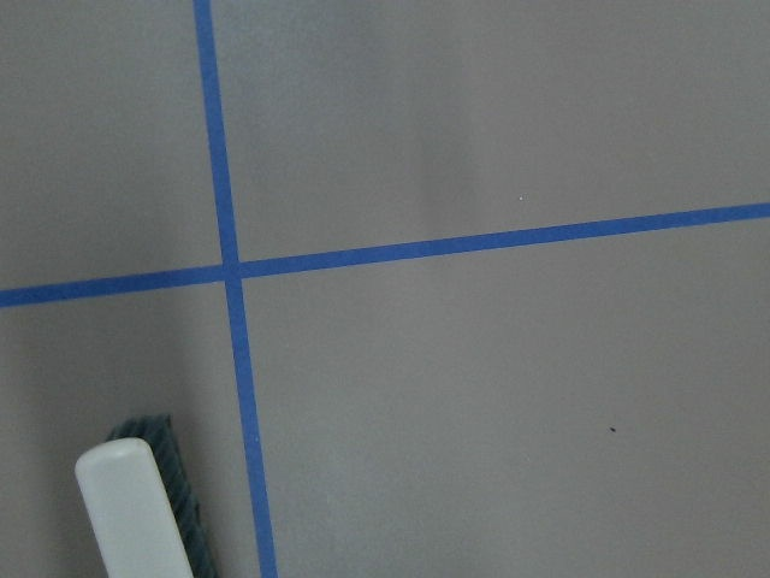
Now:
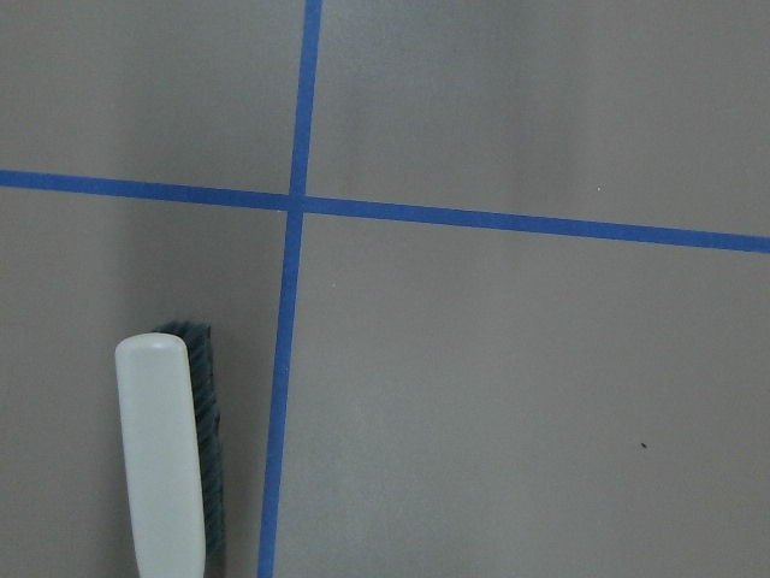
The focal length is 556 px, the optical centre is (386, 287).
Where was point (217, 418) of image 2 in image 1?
[196, 507]
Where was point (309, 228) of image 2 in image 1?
[251, 292]
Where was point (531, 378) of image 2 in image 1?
[496, 390]
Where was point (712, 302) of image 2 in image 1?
[642, 281]
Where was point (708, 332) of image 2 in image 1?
[644, 309]
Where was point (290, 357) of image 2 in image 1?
[258, 426]
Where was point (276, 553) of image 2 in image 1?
out of view
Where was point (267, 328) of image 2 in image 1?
[228, 402]
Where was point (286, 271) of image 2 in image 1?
[236, 341]
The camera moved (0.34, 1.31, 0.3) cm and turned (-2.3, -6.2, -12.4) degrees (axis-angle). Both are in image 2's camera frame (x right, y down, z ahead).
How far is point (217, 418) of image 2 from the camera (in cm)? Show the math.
Same point in image 1: (196, 507)
Lens distortion: small
Corrected for the turn = (196, 507) rotated by (2.3, 6.2, 12.4) degrees = (225, 438)
Shift in y = 438 - 418 = 20 px
Pixels from centre = 438 - 287 = 151 px
Depth = (focal length × move down - pixels from centre × move ahead) / shift = (556 × 1.31 - 151 × 0.3) / 20 = (728.36 - 45.3) / 20 = 683.06 / 20 = 34.2 cm
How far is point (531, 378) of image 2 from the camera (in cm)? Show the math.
Same point in image 1: (496, 390)
Lens distortion: small
Corrected for the turn = (496, 390) rotated by (2.3, 6.2, 12.4) degrees = (536, 398)
Shift in y = 398 - 378 = 20 px
Pixels from centre = 398 - 287 = 111 px
Depth = (focal length × move down - pixels from centre × move ahead) / shift = (556 × 1.31 - 111 × 0.3) / 20 = (728.36 - 33.3) / 20 = 695.06 / 20 = 34.8 cm
